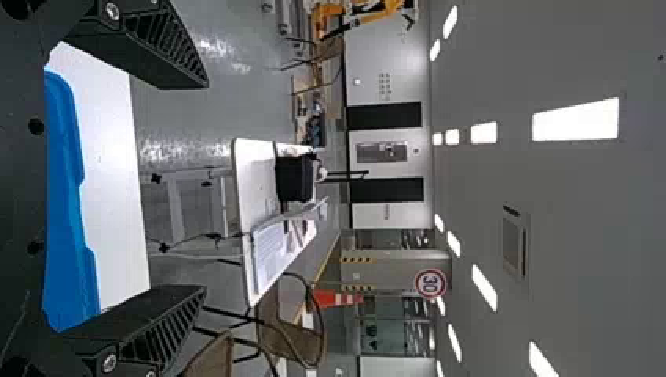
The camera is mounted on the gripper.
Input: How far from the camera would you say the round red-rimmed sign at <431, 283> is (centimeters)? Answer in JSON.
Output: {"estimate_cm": 487.6}
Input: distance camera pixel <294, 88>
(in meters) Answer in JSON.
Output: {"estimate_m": 4.665}
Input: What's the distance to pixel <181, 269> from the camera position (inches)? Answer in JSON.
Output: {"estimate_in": 77.4}
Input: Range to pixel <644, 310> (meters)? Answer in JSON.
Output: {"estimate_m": 2.088}
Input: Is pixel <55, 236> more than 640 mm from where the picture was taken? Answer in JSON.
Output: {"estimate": false}
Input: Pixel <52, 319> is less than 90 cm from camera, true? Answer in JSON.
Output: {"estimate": true}
